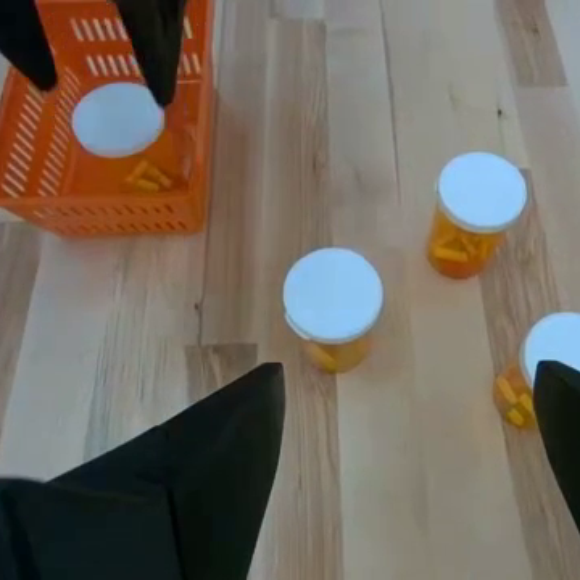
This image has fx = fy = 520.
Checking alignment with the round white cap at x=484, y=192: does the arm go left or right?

right

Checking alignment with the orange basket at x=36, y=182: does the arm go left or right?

left

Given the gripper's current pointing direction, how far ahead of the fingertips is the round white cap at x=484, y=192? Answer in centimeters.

16.6cm

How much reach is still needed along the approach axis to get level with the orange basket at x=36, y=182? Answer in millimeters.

209mm

